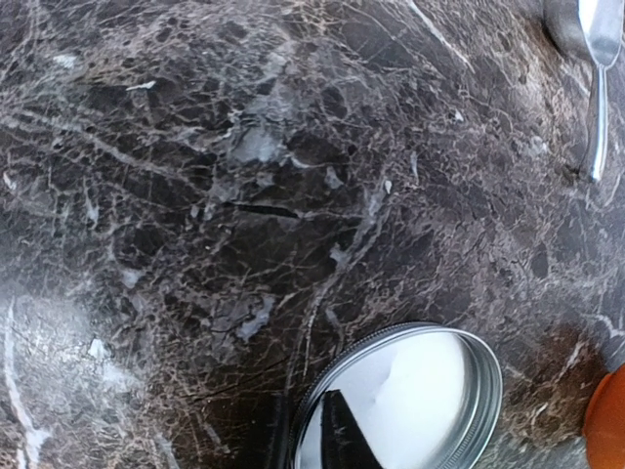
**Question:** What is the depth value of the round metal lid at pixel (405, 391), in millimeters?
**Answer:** About 109 mm

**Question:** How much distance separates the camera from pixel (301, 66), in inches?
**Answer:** About 3.8 in

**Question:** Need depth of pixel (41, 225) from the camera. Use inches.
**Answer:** About 3.0 in

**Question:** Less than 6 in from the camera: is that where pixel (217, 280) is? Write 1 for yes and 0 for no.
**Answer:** 1

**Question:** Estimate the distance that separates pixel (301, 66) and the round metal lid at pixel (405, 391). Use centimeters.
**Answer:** About 11.6 cm

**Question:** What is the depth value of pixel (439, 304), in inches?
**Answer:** About 4.4 in

